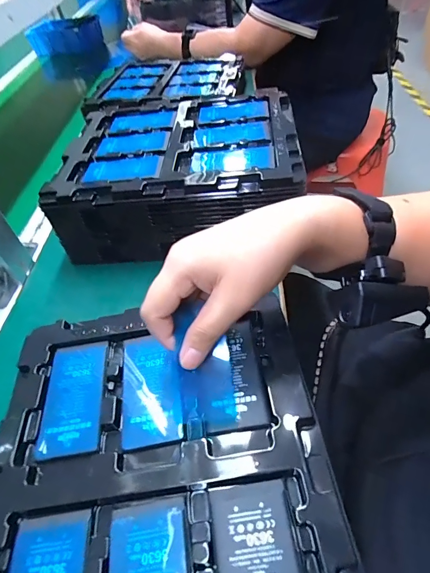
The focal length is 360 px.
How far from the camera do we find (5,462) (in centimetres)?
23.6

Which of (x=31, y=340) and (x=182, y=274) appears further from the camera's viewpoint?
(x=31, y=340)

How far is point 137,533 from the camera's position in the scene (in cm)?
20.4

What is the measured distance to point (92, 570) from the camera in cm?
19.5

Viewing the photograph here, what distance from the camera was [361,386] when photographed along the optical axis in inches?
15.74

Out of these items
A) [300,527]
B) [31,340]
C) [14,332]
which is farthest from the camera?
[14,332]

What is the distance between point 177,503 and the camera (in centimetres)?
21.2

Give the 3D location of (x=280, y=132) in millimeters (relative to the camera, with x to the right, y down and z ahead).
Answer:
(74, -174, 400)

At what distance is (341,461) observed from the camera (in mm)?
358

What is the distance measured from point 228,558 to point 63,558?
0.093 m

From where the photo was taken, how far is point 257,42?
770mm

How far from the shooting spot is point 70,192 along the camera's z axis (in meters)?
0.368

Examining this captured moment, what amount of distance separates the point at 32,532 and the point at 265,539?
0.137 meters

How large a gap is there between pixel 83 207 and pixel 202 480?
0.287m

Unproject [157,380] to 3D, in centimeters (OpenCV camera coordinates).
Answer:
(-4.4, 7.1, 26.8)

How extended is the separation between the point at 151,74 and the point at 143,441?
715 millimetres

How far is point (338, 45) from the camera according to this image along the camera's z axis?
89.3 cm

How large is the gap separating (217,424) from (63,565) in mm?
114

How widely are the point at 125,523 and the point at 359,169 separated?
1.103 metres

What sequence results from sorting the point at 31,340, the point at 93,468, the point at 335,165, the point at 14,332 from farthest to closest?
the point at 335,165
the point at 14,332
the point at 31,340
the point at 93,468

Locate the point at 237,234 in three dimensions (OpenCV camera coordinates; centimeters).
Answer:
(1.5, -3.4, 23.1)

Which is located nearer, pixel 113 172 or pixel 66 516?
pixel 66 516
